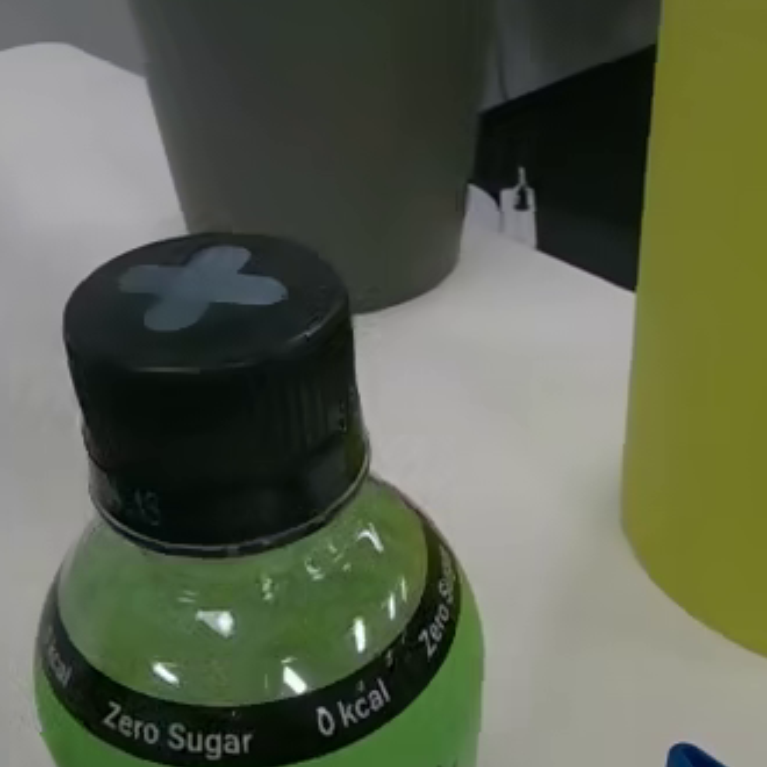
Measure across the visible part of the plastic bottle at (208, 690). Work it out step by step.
Actual size ≈ 5.9 cm
Edges: (35, 676), (480, 714)
Apparent size = sqrt((480 - 35)^2 + (714 - 676)^2) = 447 px
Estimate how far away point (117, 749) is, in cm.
10.7
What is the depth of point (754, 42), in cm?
20.4
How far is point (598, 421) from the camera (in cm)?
41.1
